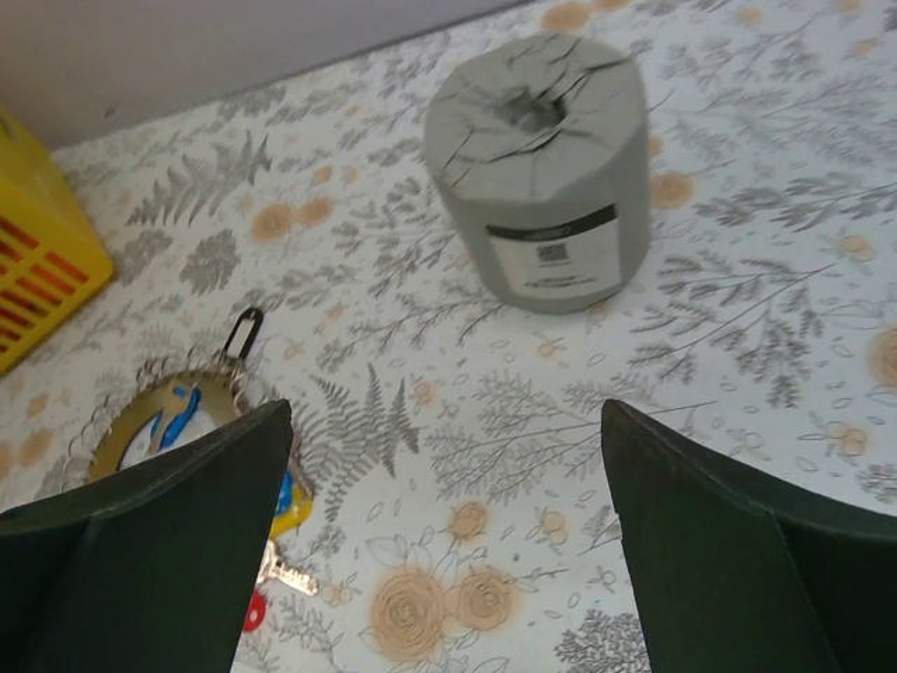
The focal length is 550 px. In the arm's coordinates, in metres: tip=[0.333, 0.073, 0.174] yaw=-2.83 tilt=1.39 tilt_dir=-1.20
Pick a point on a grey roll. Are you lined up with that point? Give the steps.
Grey roll: at (548, 154)
Going straight down, the gripper lands at: (545, 524)
Gap right in the picture ≈ 0.032 m
Gap up in the picture ≈ 0.136 m
Picture right, in the arm's axes = (cos(yaw), sin(yaw)) = (cos(-2.83), sin(-2.83)) = (-0.952, -0.307)
Picture up, in the arm's axes = (-sin(yaw), cos(yaw)) = (0.307, -0.952)
Move = gap right · picture right + gap up · picture up = 0.032 · (-0.952, -0.307) + 0.136 · (0.307, -0.952) = (0.011, -0.139) m
Goal = tip + move = (0.333, 0.073) + (0.011, -0.139) = (0.344, -0.066) m
Length of the move = √(0.011² + (-0.139)²) = 0.139 m
Lined up (within 0.02 m)? 0.139 ≥ 0.02, so no
